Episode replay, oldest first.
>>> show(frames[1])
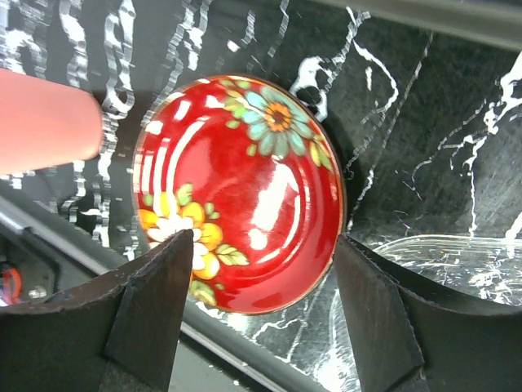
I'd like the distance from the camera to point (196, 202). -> 233 millimetres or so.
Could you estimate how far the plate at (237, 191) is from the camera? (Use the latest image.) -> About 218 millimetres.
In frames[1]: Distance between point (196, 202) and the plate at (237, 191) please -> That's roughly 35 millimetres.
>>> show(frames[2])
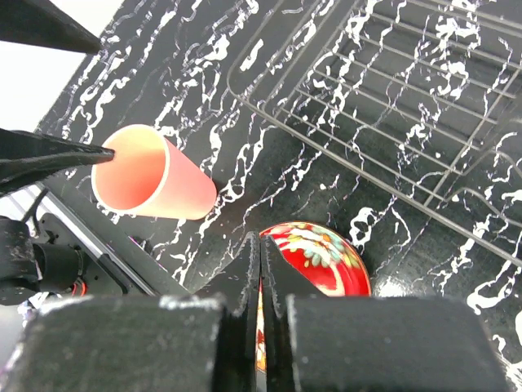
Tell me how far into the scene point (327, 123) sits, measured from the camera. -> Point (327, 123) sits about 383 millimetres away.
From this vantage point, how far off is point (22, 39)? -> Around 200 millimetres.
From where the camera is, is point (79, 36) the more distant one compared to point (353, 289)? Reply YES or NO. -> NO
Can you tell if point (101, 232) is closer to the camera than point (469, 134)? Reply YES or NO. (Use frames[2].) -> NO
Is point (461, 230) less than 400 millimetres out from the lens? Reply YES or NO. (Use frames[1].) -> YES
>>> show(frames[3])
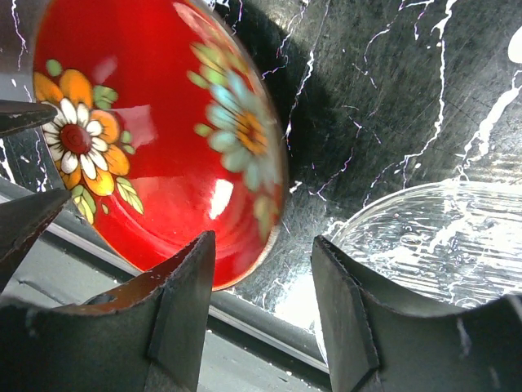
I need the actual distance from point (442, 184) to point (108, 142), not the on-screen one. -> 173 millimetres
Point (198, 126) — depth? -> Depth: 159 millimetres.
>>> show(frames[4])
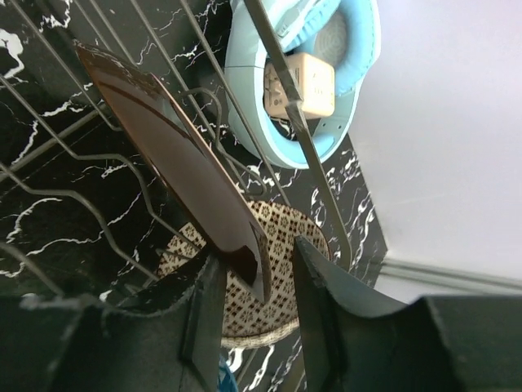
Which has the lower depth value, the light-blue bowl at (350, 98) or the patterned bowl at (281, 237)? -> Going with the patterned bowl.
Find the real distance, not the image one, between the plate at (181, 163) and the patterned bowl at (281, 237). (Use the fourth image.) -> Looks like 144 millimetres.
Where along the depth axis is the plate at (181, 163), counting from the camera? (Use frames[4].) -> The camera is 107 millimetres from the plate at (181, 163).
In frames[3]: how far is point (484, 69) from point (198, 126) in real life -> Best guess: 122 millimetres.
